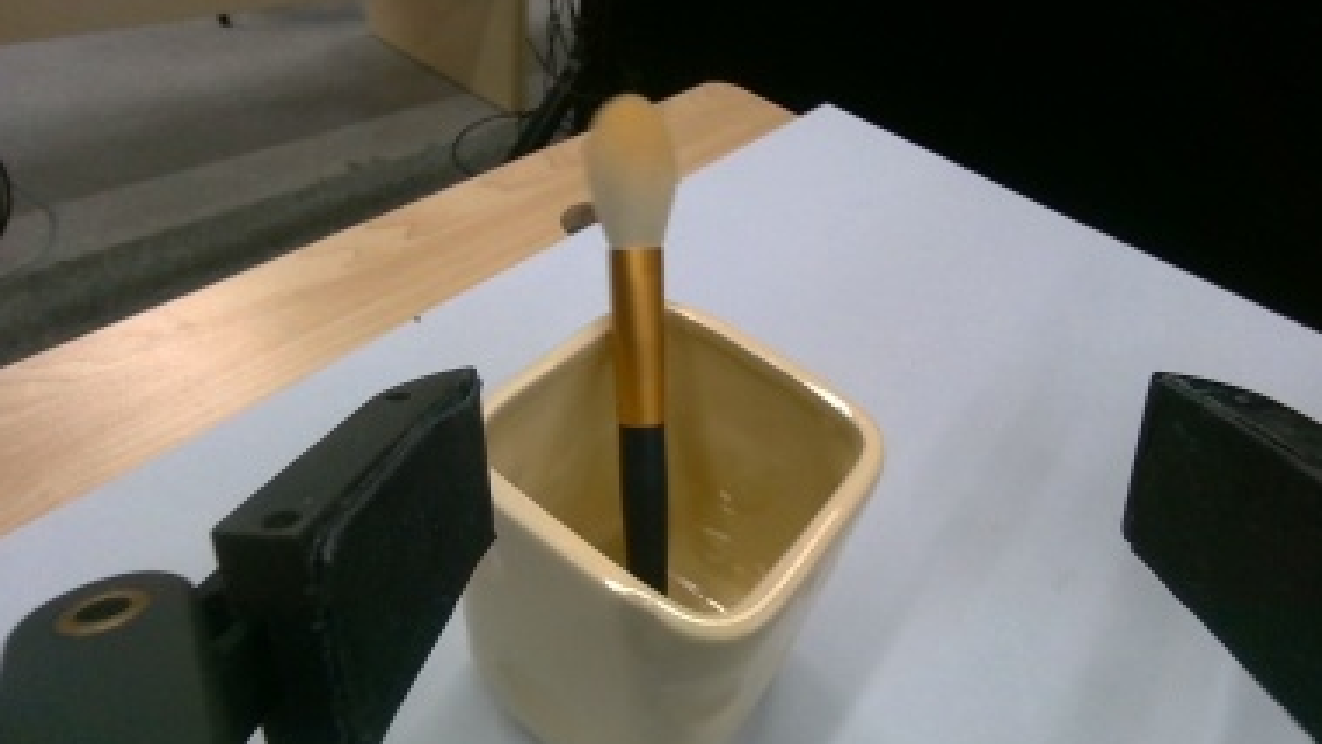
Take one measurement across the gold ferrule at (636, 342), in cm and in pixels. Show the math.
Physical span ≈ 4.6 cm
Endpoints: (636, 248), (636, 425)
Span in pixels = 425 − 248 = 177 px
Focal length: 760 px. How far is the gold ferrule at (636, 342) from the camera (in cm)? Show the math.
Depth = focal length × physical span ÷ span in pixels = 760 × 4.6 ÷ 177 = 19.8 cm
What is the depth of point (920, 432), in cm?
35.8
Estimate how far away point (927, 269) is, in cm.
45.8
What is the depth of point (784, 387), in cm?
20.2
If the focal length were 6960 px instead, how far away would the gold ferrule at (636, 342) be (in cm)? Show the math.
Depth = focal length × physical span ÷ span in pixels = 6960 × 4.6 ÷ 177 = 180.9 cm
